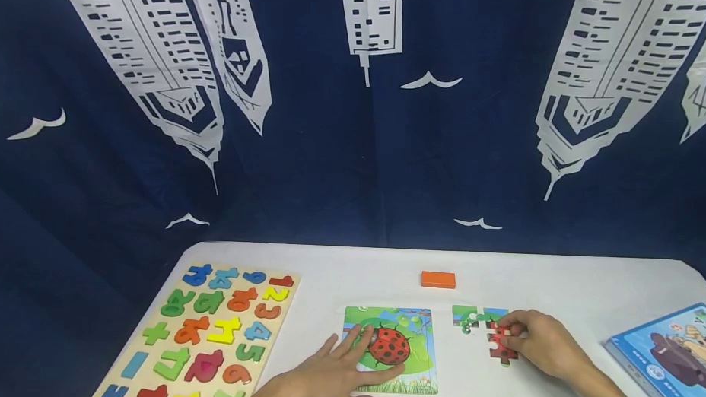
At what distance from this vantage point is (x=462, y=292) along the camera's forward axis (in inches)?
25.47

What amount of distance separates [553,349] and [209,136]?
602mm

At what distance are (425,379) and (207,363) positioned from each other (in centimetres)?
33.1

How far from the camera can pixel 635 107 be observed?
0.436 m

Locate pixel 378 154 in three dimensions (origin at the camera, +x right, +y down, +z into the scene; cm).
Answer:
(4.0, -7.5, 55.8)

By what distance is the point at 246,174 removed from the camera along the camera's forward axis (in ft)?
2.039

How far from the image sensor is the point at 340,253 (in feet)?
2.435

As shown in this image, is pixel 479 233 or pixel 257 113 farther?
pixel 479 233

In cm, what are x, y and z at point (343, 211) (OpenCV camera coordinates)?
(-1.7, 2.7, 66.8)

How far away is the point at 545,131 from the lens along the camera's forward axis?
19.69 inches

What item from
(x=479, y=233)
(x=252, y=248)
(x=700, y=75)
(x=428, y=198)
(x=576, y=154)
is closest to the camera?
(x=700, y=75)

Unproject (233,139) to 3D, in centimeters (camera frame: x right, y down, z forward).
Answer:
(-18.1, -10.0, 56.4)

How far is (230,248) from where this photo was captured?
0.761m

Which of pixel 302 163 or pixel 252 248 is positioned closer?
pixel 302 163

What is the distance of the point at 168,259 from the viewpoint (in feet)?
2.426

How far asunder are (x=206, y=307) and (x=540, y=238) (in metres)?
0.624

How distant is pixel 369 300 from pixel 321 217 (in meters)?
0.191

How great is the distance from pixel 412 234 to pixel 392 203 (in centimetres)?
10.7

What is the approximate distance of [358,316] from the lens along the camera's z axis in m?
0.612

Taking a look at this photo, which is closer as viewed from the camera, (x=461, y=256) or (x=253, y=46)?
(x=253, y=46)

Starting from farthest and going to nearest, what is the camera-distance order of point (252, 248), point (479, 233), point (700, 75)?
point (252, 248) → point (479, 233) → point (700, 75)

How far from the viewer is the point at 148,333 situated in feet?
1.990

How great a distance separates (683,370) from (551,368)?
0.686ft
